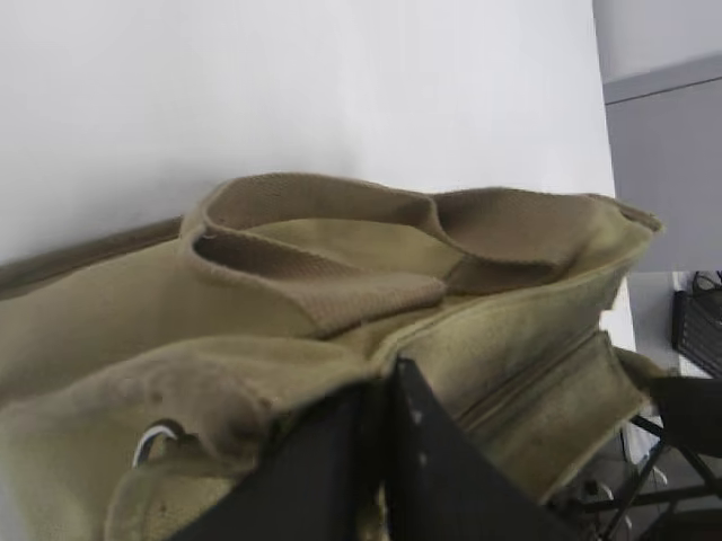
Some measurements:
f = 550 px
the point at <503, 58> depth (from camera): 17.5 in
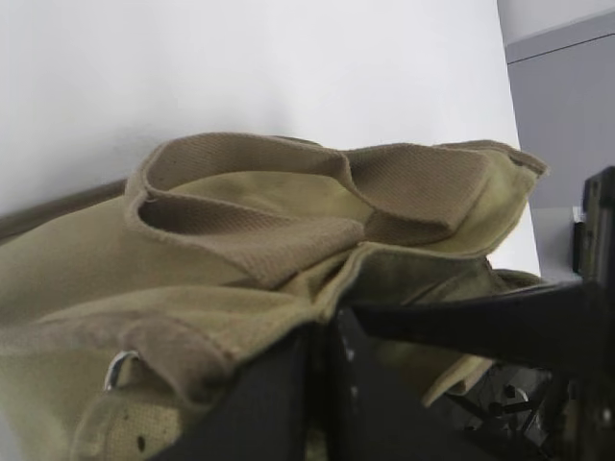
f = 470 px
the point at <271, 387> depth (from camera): 3.1 in
